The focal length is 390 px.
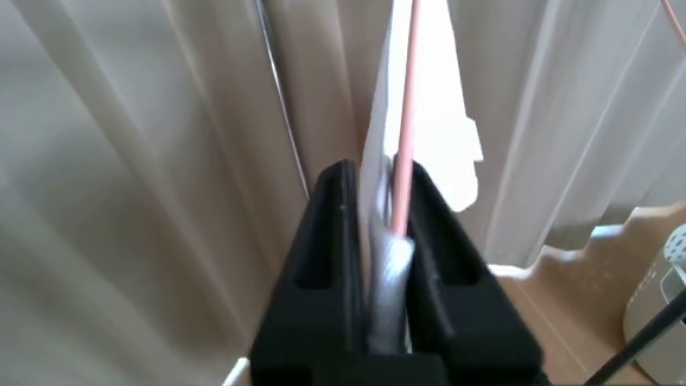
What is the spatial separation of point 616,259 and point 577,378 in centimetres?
42.5

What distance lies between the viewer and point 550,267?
123.1cm

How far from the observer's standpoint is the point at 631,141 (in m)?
0.788

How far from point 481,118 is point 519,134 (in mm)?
102

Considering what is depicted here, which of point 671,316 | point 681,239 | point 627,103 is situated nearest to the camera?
point 671,316

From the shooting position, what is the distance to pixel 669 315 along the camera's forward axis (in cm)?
52.5

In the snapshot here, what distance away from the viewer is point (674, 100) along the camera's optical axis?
718mm

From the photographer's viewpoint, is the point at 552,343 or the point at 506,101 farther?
the point at 552,343

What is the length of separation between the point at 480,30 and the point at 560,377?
3.026 ft

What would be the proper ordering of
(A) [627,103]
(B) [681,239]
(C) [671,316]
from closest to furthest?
(C) [671,316] → (A) [627,103] → (B) [681,239]

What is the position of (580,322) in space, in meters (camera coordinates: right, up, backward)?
(0.673, -0.367, -1.094)

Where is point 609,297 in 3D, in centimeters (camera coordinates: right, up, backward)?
(78.0, -30.6, -113.0)

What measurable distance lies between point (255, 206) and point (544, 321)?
0.910 metres

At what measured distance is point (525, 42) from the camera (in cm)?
58.7

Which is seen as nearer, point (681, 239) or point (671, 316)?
point (671, 316)

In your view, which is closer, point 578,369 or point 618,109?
point 618,109

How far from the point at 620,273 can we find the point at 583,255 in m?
0.107

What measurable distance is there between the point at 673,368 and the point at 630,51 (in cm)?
72.1

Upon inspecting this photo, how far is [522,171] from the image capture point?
0.801m

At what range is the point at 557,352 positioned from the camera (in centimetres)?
104.7

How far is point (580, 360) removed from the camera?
40.31 inches

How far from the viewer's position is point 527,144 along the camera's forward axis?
750mm

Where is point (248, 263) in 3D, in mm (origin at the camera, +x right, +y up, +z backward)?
(-198, -146, -805)
